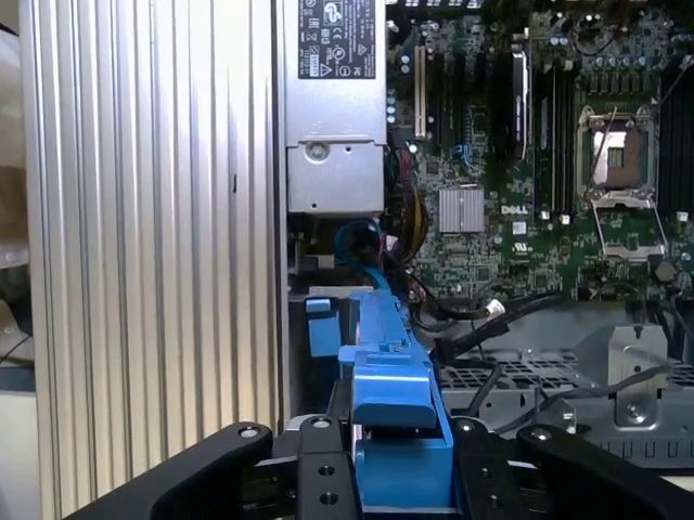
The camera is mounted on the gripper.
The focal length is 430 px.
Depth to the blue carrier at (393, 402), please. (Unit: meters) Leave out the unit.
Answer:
0.107
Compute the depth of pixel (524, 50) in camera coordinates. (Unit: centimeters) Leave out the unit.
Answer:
34.8
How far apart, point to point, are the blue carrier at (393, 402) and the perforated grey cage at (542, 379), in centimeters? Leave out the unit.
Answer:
32.3
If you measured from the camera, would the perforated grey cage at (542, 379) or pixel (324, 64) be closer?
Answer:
pixel (324, 64)
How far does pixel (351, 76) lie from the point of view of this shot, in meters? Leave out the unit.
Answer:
0.274
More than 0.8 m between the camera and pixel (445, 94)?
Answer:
no
